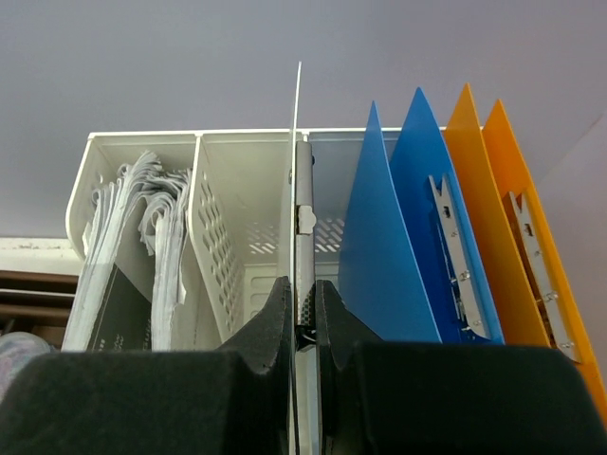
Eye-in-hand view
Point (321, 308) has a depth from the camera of 108 millimeters.
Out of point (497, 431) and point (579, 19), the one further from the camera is point (579, 19).
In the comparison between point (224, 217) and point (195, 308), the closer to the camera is point (195, 308).
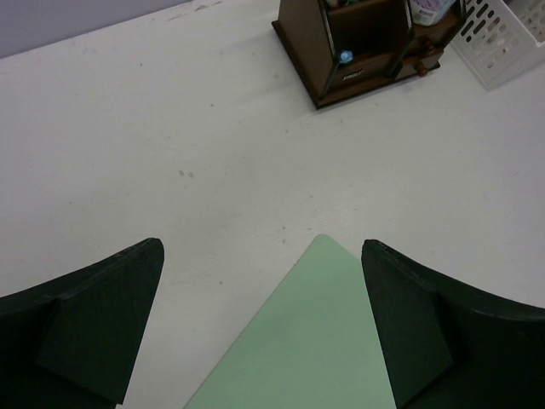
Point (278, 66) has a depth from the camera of 450 millimeters.
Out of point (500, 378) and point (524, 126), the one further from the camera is point (524, 126).
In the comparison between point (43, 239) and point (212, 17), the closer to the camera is point (43, 239).
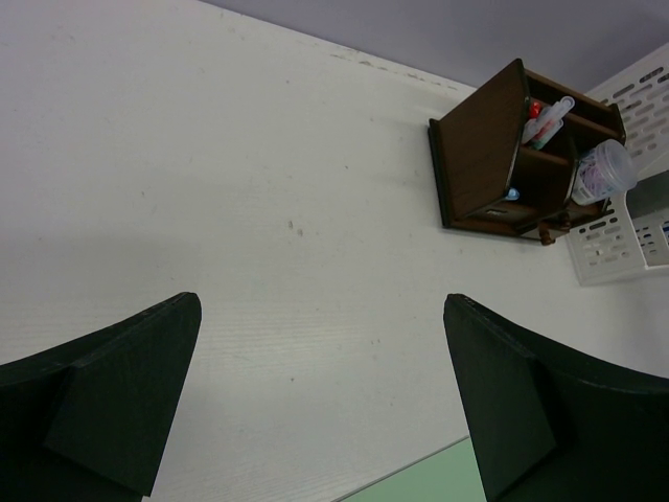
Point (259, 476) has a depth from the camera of 304 millimeters.
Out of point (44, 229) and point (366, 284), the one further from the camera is point (366, 284).
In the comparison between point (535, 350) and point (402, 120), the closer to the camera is point (535, 350).
